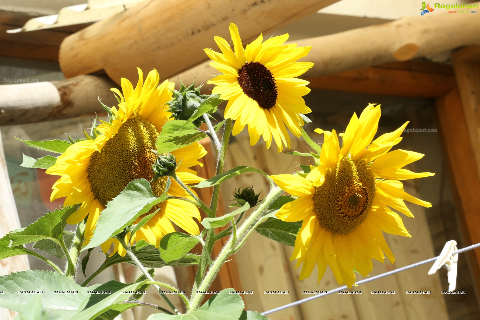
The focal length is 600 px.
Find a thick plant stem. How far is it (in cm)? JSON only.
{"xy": [213, 208], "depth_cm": 72.0}
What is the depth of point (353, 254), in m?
0.746
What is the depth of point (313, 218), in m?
0.718
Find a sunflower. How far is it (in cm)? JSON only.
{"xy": [128, 163], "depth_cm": 75.9}
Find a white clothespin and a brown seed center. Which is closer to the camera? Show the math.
White clothespin: pixel (448, 263), depth ≈ 85.8 cm
Brown seed center: pixel (126, 160), depth ≈ 75.8 cm
Compare the depths: 75.8 < 85.8
Closer to the camera: brown seed center
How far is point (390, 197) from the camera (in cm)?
74.6
